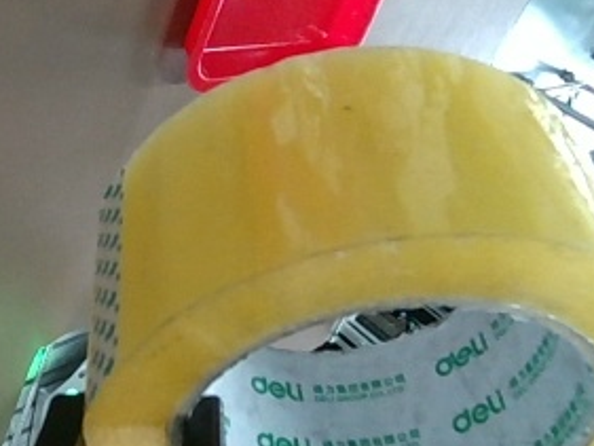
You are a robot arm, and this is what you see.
Q: distance between the spot at (381, 210) and the spot at (292, 85) (centimetres)? Use a full sentence.
The distance of the spot at (381, 210) from the spot at (292, 85) is about 3.1 centimeters.
Find the distance between the spot at (381, 210) and the camera. Give it in centimetres. Use a full sentence.
The spot at (381, 210) lies at roughly 12.0 centimeters from the camera.
whether the spot at (20, 182) is farther from the viewer than the spot at (537, 442)
Yes.
Depth to the spot at (322, 106), please. Give it in centimetres. Use a full sentence.
The distance from the camera to the spot at (322, 106) is 13.5 centimeters.
Depth estimate for the spot at (199, 3), please. Give it in centimetres. Use a full sentence.
Looking through the camera, the spot at (199, 3) is about 66.3 centimeters away.
How much distance separates the camera from the spot at (292, 85) (centimetres)? Use a full sentence.
In camera coordinates, the spot at (292, 85) has a depth of 13.9 centimeters.
Between the spot at (20, 182) and the spot at (537, 442), how far is it (centimetres)? Use a full sentence.
The estimated distance from the spot at (20, 182) to the spot at (537, 442) is 52.8 centimeters.
